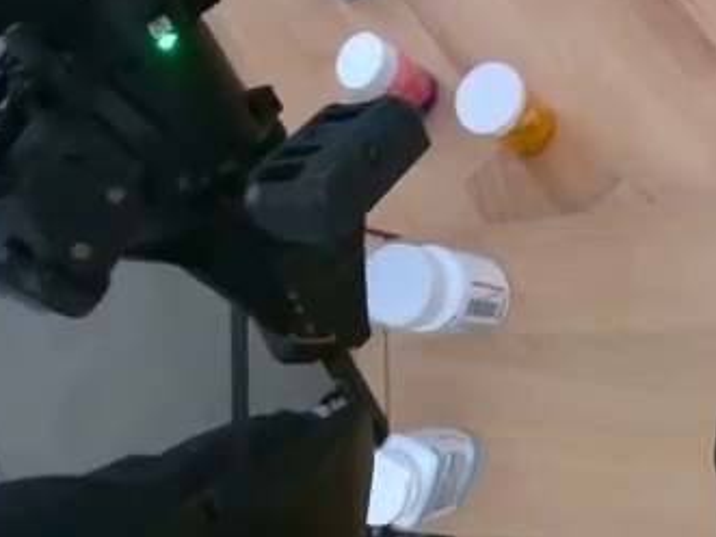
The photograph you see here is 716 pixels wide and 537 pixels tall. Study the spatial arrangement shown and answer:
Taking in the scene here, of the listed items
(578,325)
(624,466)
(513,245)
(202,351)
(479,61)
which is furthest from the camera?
(202,351)

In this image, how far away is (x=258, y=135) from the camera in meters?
0.264

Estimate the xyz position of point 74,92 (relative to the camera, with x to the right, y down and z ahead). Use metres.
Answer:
(-0.082, -0.052, 0.230)

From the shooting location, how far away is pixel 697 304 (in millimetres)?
359

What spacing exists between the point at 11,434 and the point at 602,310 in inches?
91.00

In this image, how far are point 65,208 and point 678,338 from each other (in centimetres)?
30.0

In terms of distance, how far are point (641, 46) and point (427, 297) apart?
234 millimetres

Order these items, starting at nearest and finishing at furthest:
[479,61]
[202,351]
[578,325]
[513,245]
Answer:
[578,325]
[513,245]
[479,61]
[202,351]

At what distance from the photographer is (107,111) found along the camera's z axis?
0.772 ft

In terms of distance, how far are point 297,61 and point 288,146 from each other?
1.355 ft

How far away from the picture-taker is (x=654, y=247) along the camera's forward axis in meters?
0.377

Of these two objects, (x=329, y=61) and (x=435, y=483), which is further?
(x=329, y=61)

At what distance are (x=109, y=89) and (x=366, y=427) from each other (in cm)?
17.4

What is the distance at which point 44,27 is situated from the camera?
0.222m

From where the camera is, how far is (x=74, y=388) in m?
2.170

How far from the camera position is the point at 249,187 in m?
0.226

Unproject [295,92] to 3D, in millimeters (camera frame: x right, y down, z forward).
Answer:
(-48, -146, 617)

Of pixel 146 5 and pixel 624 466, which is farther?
pixel 624 466

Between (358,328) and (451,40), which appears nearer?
(358,328)

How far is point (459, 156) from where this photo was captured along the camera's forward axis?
1.685 feet

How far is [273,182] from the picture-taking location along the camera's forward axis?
0.225 metres

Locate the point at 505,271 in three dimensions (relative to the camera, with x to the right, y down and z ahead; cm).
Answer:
(9.3, 0.2, 43.1)

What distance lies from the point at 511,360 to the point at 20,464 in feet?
7.268
